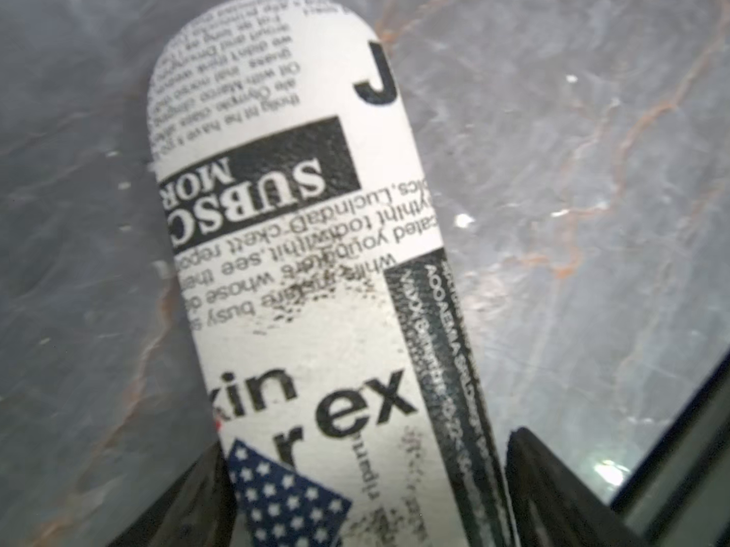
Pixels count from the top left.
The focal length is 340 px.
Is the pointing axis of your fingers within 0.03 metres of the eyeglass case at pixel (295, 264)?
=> no
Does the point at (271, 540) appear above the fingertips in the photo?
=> no
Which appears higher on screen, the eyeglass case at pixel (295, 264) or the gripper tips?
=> the eyeglass case at pixel (295, 264)
